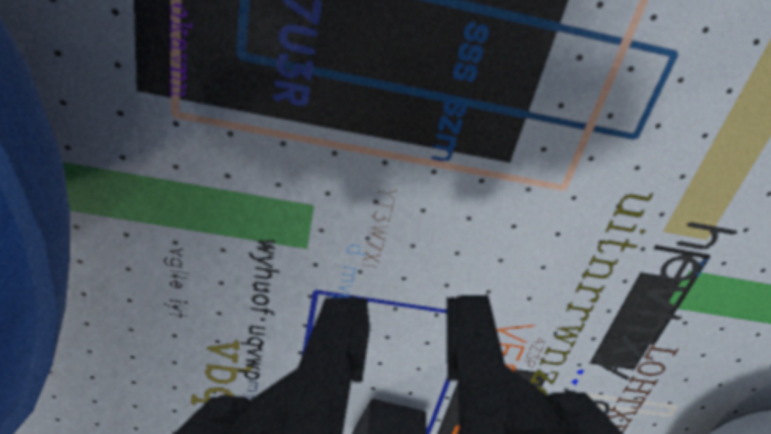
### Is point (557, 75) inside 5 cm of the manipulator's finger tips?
no

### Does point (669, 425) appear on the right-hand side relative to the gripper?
yes

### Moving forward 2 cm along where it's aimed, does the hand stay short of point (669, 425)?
yes

